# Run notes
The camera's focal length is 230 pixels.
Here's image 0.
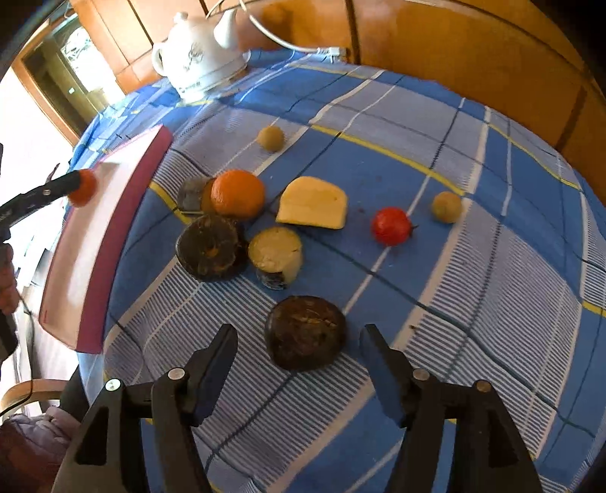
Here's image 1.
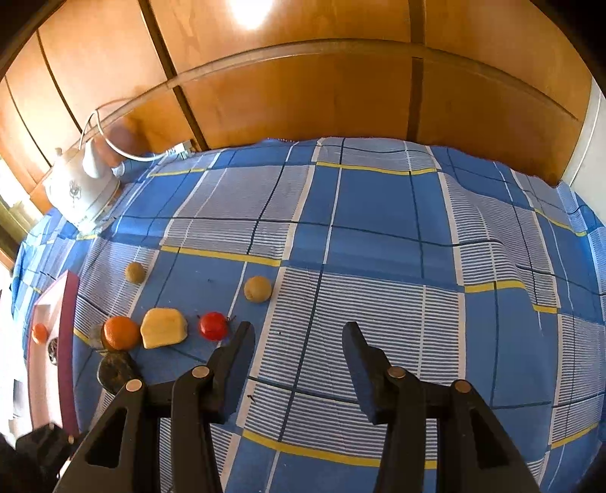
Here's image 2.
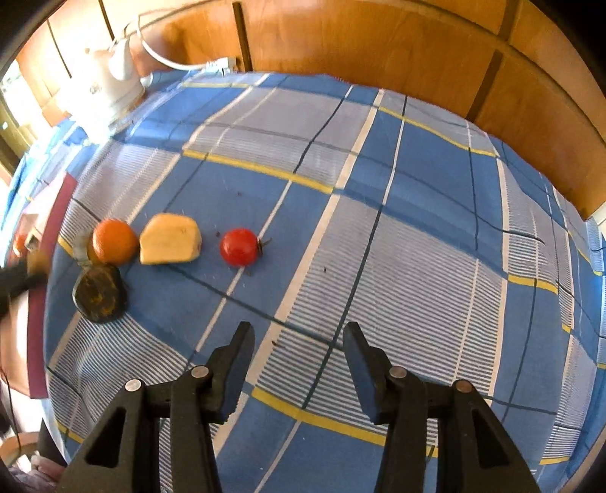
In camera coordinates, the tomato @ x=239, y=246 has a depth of 15 centimeters.
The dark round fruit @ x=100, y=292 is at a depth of 13 centimeters.
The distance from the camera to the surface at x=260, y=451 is 11 centimeters.
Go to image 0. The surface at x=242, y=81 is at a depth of 32 centimeters.
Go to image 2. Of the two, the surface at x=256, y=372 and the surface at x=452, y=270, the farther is the surface at x=452, y=270.
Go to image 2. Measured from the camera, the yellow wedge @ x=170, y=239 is 15 centimeters away.
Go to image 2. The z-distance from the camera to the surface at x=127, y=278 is 16 centimeters.
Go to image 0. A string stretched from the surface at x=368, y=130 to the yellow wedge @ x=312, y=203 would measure 12 centimeters.
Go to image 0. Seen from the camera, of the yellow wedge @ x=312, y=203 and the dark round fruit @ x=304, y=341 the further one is the yellow wedge.
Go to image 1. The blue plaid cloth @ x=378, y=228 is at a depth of 23 centimeters.
